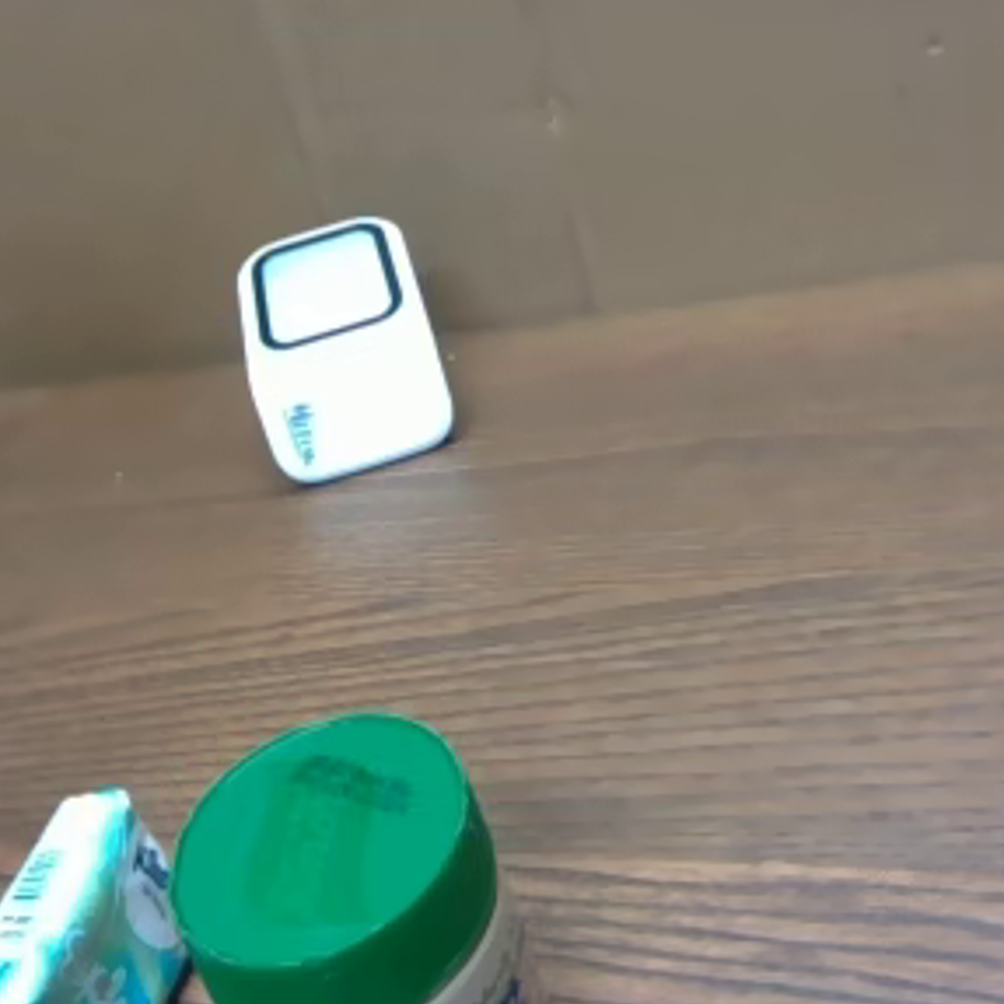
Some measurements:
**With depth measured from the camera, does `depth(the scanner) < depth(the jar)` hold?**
no

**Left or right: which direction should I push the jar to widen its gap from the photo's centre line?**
left

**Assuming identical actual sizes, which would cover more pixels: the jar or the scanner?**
the jar

